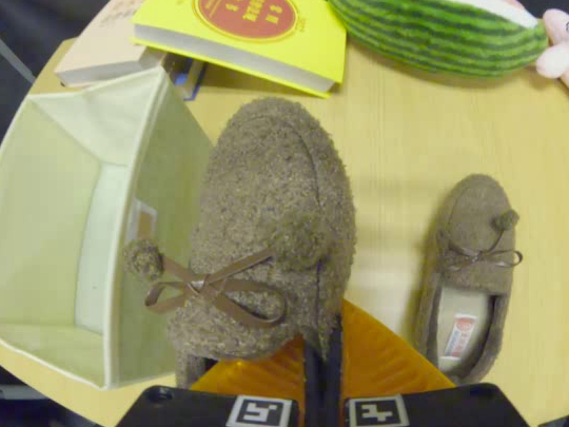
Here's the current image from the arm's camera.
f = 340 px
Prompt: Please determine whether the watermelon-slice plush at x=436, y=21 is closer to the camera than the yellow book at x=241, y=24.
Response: Yes

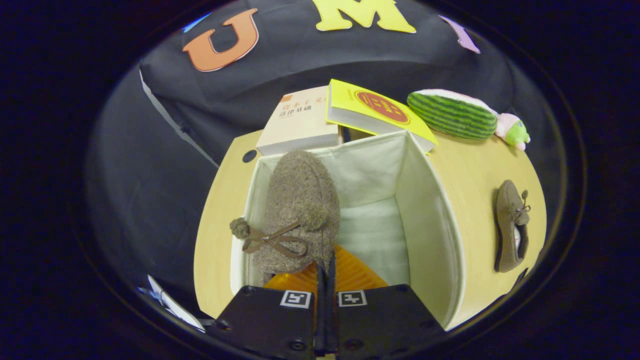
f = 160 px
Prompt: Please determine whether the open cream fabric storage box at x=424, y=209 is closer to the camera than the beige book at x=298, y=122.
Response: Yes

